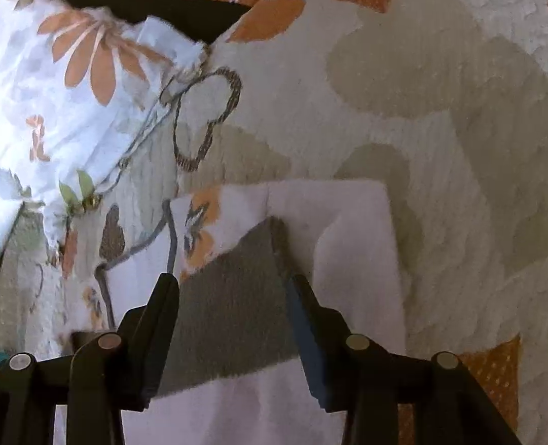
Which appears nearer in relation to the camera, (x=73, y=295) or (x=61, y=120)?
(x=61, y=120)

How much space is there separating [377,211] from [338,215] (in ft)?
0.08

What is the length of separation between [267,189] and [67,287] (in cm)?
40.8

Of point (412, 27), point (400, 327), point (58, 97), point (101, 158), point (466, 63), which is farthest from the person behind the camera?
point (101, 158)

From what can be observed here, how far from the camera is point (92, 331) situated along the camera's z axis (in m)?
0.32

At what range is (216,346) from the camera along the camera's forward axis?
0.17 m

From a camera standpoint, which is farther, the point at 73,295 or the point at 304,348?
the point at 73,295

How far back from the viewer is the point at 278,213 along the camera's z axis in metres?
0.18

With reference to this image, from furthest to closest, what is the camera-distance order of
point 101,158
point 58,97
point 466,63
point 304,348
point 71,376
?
point 101,158 → point 58,97 → point 466,63 → point 304,348 → point 71,376

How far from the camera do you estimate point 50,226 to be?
446 mm

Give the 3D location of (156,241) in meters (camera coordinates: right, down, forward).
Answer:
(-0.105, 0.018, 0.268)

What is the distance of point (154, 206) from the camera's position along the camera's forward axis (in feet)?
0.97

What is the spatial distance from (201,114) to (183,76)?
0.07m

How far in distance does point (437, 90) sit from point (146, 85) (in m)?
0.31

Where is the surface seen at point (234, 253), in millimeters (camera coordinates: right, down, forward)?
(-23, 19, 186)

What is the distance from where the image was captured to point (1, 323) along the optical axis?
51.1 centimetres

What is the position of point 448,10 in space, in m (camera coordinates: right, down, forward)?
(0.121, -0.132, 0.144)

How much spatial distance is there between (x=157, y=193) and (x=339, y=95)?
20.2cm

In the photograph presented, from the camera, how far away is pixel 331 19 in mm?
206

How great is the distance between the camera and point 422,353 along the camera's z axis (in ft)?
0.41

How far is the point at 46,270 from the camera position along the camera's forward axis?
48.9 centimetres

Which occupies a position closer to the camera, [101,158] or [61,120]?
[61,120]

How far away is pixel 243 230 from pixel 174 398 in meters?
0.12
